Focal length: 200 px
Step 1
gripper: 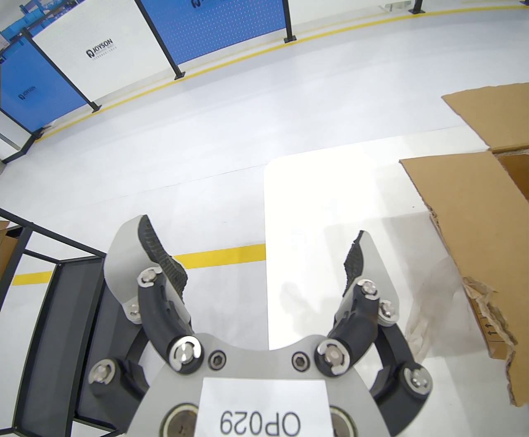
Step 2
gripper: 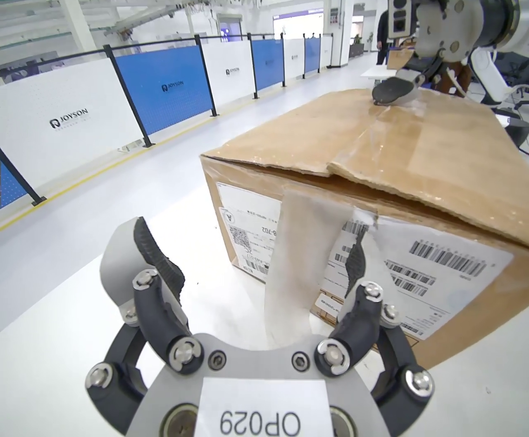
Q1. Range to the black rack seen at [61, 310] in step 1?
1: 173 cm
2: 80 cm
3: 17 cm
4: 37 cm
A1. 2

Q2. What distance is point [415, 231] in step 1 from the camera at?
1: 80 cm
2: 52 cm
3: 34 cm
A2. 3

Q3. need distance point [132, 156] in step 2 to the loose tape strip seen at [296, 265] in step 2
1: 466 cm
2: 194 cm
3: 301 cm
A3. 3

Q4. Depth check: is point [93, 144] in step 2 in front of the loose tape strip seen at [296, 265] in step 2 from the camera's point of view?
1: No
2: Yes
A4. 1

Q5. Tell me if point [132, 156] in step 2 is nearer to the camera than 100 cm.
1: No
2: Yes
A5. 1

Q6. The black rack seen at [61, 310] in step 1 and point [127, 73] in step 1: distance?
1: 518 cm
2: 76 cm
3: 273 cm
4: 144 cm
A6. 3

